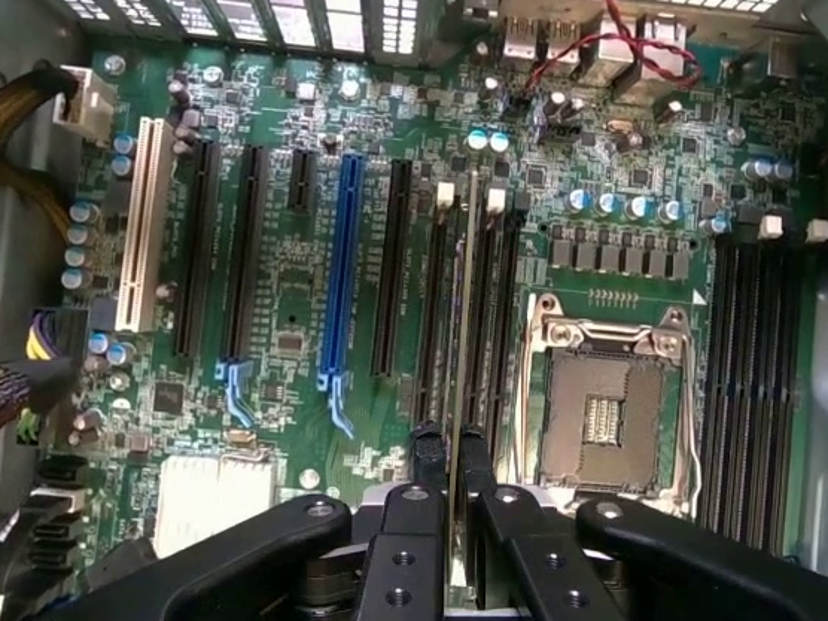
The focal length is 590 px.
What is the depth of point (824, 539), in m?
0.239
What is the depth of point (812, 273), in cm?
25.6
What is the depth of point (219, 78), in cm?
24.7
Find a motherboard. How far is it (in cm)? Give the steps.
Pixel: (367, 233)
Edges: (66, 301), (711, 304)
Apparent size = √((711 - 66)² + (304 - 301)²) = 645 px
Physical size ≈ 27.4 cm
Depth = focal length · physical size / apparent size = 590 · 27.4 / 645 = 25.1 cm
